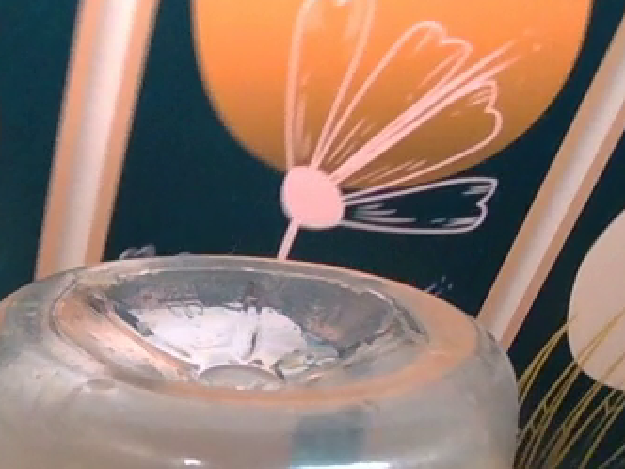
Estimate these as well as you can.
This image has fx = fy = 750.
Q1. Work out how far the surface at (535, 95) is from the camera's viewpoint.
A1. 54.1 cm

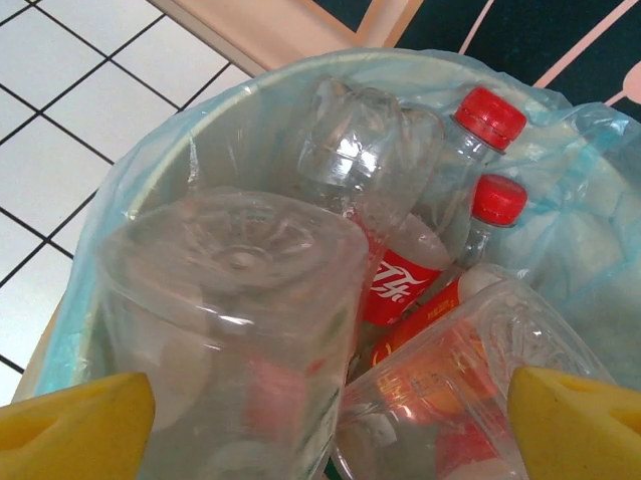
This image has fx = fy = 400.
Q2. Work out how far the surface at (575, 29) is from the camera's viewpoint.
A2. 32.5 cm

